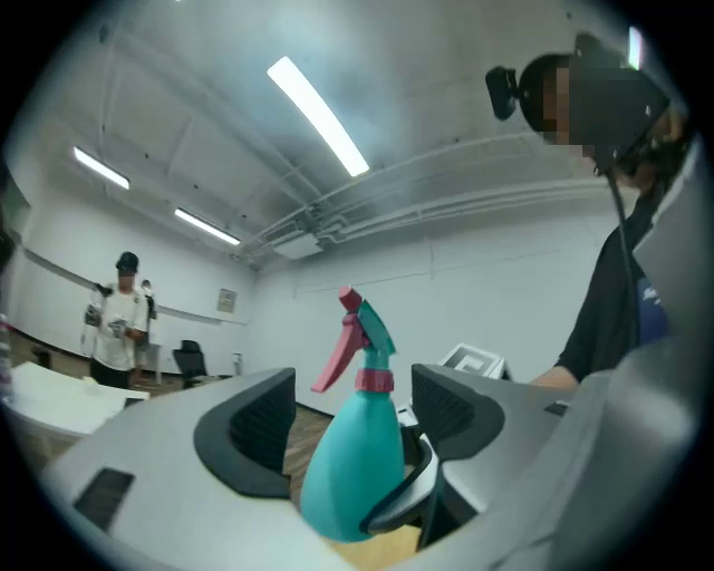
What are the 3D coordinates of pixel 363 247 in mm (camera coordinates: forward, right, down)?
(3143, 115, -652)

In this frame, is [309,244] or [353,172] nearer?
[353,172]

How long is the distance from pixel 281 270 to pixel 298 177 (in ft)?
8.161

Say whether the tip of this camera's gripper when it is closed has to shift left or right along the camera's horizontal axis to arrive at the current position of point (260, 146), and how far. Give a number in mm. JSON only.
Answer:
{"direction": "left", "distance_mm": 1419}

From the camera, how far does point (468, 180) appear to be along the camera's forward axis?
2.309 meters

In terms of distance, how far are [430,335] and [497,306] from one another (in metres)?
0.968

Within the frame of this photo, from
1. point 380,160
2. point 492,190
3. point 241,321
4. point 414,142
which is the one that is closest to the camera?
point 492,190

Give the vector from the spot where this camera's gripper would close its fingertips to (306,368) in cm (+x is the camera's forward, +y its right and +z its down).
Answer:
(282.1, -97.5, 161.3)

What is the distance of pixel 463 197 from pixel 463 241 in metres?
0.707

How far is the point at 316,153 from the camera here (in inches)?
83.58

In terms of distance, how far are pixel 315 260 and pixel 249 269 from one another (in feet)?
8.316

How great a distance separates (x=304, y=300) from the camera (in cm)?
348.3

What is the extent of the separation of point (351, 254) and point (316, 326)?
5.042ft

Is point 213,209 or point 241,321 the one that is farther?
point 241,321

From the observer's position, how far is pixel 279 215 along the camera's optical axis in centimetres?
327.6

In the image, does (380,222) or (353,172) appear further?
(380,222)

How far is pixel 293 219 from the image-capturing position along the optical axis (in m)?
3.152

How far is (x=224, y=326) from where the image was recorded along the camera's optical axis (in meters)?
3.774

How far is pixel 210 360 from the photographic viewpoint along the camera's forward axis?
3.242 m

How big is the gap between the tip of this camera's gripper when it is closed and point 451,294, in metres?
2.412

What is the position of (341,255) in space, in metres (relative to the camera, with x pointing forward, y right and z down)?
(3.335, -0.302, -0.511)

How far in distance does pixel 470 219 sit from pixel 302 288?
3.464 metres

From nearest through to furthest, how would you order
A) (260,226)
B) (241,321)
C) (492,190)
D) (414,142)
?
(492,190), (414,142), (260,226), (241,321)

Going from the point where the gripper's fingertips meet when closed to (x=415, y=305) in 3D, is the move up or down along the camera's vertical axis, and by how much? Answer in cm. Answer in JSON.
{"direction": "down", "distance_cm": 29.0}

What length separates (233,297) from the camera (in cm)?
410.7

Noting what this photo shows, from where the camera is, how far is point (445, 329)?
2045 mm

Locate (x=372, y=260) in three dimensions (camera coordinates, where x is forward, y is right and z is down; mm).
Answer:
(2949, 265, -372)
